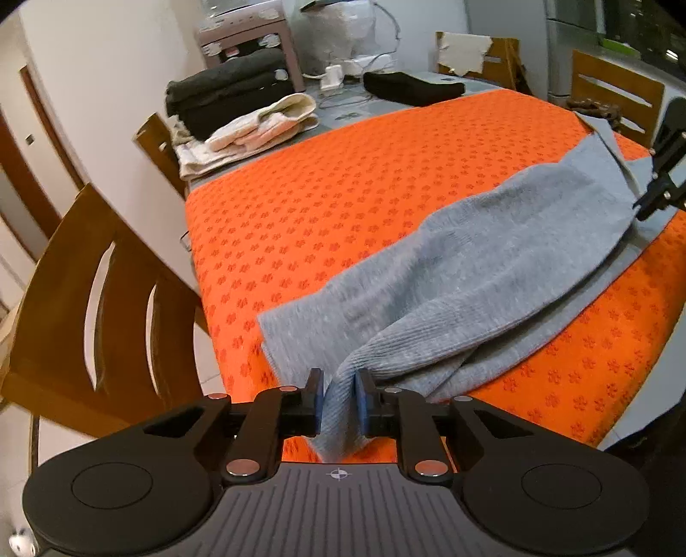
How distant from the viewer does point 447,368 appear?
0.566 feet

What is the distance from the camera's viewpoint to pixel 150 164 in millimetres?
968

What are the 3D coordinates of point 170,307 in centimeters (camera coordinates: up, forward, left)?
(-1.8, 52.0, 30.1)

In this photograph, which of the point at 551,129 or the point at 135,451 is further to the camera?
the point at 551,129

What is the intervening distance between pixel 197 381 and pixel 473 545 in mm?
522

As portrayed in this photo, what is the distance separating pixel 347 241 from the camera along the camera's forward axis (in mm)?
319

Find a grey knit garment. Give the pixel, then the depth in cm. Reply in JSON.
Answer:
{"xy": [493, 257], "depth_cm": 22.6}

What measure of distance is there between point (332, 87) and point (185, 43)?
59.4cm

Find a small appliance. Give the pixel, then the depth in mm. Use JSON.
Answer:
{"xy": [249, 34], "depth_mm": 679}

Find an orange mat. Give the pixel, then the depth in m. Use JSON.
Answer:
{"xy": [343, 180], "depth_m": 0.402}

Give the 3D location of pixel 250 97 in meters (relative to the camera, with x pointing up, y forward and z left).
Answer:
(0.401, 0.533, 0.176)

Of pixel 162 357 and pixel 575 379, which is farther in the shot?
pixel 162 357

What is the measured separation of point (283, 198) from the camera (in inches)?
15.75

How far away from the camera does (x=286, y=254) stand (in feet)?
1.045

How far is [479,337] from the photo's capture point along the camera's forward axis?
176 millimetres

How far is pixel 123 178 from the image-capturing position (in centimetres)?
94.6

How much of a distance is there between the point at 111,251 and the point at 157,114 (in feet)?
2.261

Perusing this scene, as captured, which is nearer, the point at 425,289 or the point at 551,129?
the point at 425,289

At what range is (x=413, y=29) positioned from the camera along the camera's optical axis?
1.037 m

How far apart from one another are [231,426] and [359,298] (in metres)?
0.137
